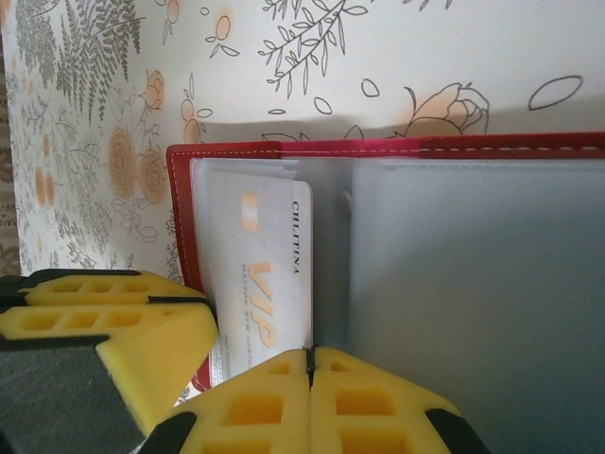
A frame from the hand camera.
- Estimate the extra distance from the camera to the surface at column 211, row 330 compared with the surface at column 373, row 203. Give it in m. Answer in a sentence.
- From the viewpoint, the surface at column 211, row 330 is farther than the surface at column 373, row 203 by approximately 0.045 m.
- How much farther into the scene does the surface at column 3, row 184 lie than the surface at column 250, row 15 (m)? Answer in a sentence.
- Depth-wise, the surface at column 3, row 184 exceeds the surface at column 250, row 15 by 0.382 m.
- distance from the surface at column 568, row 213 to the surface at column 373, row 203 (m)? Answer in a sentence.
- The real-world distance between the surface at column 568, row 213 and the surface at column 373, row 203 is approximately 0.039 m.
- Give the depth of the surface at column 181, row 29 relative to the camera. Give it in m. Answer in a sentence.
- The photo places the surface at column 181, row 29 at a depth of 0.149 m.
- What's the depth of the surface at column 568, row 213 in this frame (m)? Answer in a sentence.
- From the lens, the surface at column 568, row 213 is about 0.063 m away.
